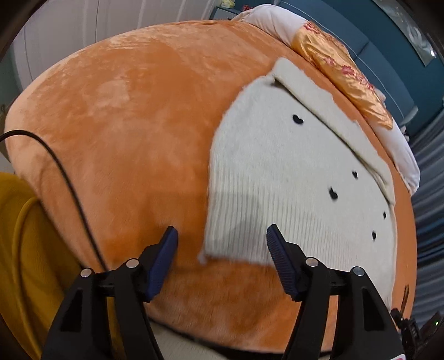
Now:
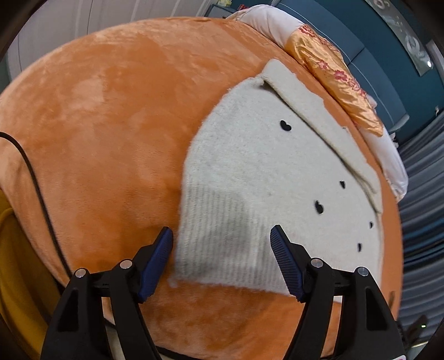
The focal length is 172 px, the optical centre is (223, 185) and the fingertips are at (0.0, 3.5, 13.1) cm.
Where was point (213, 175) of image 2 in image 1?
[236, 161]
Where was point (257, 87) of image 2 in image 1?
[269, 84]
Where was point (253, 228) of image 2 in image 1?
[274, 209]
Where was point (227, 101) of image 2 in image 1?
[243, 98]
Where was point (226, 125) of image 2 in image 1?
[244, 119]
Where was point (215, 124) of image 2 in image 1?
[234, 117]
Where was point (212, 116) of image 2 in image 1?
[231, 111]
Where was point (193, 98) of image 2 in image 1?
[211, 95]
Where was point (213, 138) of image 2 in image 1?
[233, 130]
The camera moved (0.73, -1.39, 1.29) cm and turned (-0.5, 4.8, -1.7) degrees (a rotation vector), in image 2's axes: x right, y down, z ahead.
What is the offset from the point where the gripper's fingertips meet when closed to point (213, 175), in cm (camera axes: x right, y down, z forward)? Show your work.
Match in image 1: (236, 161)
Lens distortion: small
Without the rotation = (236, 161) rotated by (0.5, -4.8, 1.7) degrees = (222, 160)
Disparity in y = 160 - 175 = -15 px
Pixels from centre = 160 - 185 = -25 px
Depth = (focal length * move down - pixels from centre * move ahead) / disparity = (172 * (-1.39) - (-25) * 1.29) / (-15) = (-239.08 - (-32.25)) / (-15) = -206.83 / (-15) = 13.8 cm
Right of the camera = (x - centre x) * depth / focal length = (213 - 223) * 13.8 / 172 = -0.8 cm
Down from the camera = (y - centre y) * depth / focal length = (175 - 185) * 13.8 / 172 = -0.8 cm
From the fingertips = (right, down, depth) - fingertips = (-0.8, -0.8, 13.8) - (0.0, 3.5, 13.1) = (-0.8, -4.3, 0.7) cm
If I closed now, would that point be between the fingertips? no
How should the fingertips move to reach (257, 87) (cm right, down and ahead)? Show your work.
Match in image 1: (269, 84)
Lens distortion: too large to triangulate
Depth: about 24.1 cm
Right of the camera: about 5.5 cm
Down from the camera: about -15.9 cm
From the fingertips = (right, down, depth) - fingertips = (5.5, -15.9, 24.1) - (0.0, 3.5, 13.1) = (5.5, -19.4, 11.0) cm
If I closed now, would that point be between the fingertips? no
